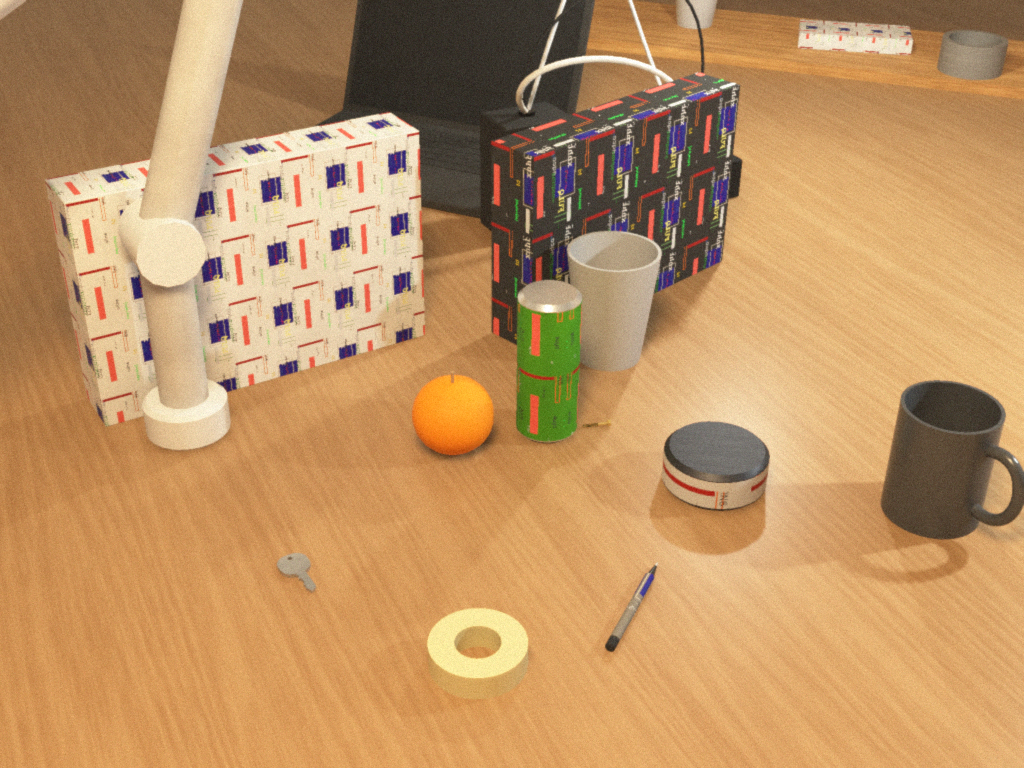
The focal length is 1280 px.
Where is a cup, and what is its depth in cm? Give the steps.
Position in the image: (613, 295)
Edge pixels: (614, 231), (614, 370)
Size in pixels = 370 - 231 = 139 px
Physical size ~ 13.1 cm
Depth = focal length * physical size / size in pixels = 1280 * 13.1 / 139 = 120.6 cm
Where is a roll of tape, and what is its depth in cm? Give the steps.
Position in the image: (477, 671)
Edge pixels: (428, 653), (527, 653)
Size in pixels = 527 - 428 = 99 px
Physical size ~ 6.6 cm
Depth = focal length * physical size / size in pixels = 1280 * 6.6 / 99 = 85.3 cm
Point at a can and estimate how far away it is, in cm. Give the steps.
Position in the image: (548, 360)
Edge pixels: (547, 443), (549, 280)
Size in pixels = sqrt((549 - 547)**2 + (443 - 280)**2) = 163 px
Physical size ~ 14.0 cm
Depth = focal length * physical size / size in pixels = 1280 * 14.0 / 163 = 109.9 cm
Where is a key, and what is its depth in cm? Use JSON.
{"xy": [297, 569], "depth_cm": 94.7}
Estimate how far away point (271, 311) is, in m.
1.150
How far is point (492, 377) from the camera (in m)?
1.190
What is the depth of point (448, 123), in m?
1.719
